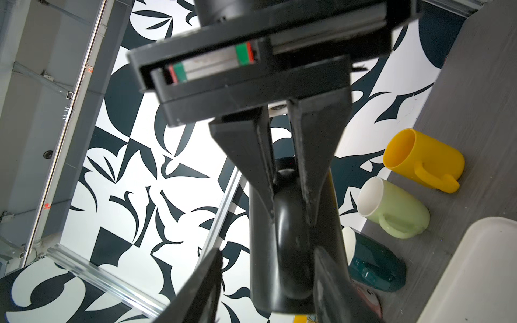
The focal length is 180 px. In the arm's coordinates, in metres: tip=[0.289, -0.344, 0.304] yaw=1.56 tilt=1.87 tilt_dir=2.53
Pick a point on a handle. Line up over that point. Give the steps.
Handle: at (446, 184)
Where the gripper would land: (285, 271)
Offset right in the image ~ 0.173 m
Offset up in the image ~ 0.185 m
Image right, in the arm's axes = (cos(yaw), sin(yaw)) = (cos(1.56), sin(1.56)) = (0.011, 1.000)
Image up, in the arm's axes = (-sin(yaw), cos(yaw)) = (-1.000, 0.011)
Move = offset right * image right + offset up * image up = 0.173 * (0.011, 1.000) + 0.185 * (-1.000, 0.011) = (-0.183, 0.175) m
Goal = tip + move = (0.289, -0.344) + (-0.183, 0.175) = (0.106, -0.169) m
Distance to move = sqrt((-0.183)**2 + 0.175**2) = 0.253 m
Lined up before the move (within 0.02 m)? 0.253 >= 0.02, so no
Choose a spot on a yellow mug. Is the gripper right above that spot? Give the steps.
Yellow mug: at (419, 157)
Where the gripper would land: (285, 271)
Offset right in the image ~ 0.201 m
Offset up in the image ~ 0.198 m
Image right, in the arm's axes = (cos(yaw), sin(yaw)) = (cos(1.56), sin(1.56)) = (0.011, 1.000)
Image up, in the arm's axes = (-sin(yaw), cos(yaw)) = (-1.000, 0.011)
Move = offset right * image right + offset up * image up = 0.201 * (0.011, 1.000) + 0.198 * (-1.000, 0.011) = (-0.196, 0.203) m
Goal = tip + move = (0.289, -0.344) + (-0.196, 0.203) = (0.093, -0.141) m
Distance to move = sqrt((-0.196)**2 + 0.203**2) = 0.282 m
Lined up (within 0.02 m)? 0.282 >= 0.02, so no
